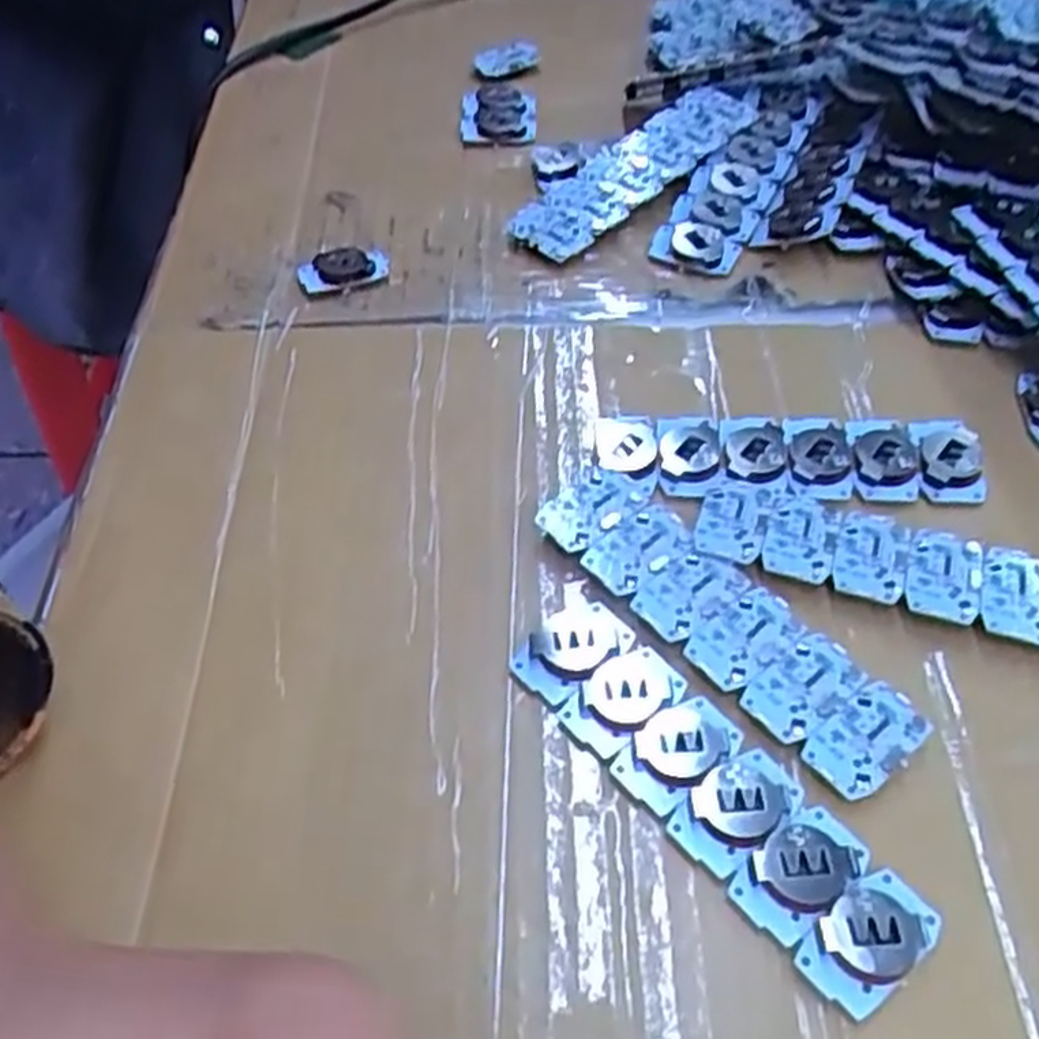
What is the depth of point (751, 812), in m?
0.226
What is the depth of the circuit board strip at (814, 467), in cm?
29.0
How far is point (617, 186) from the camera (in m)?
0.372
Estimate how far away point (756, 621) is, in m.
0.253
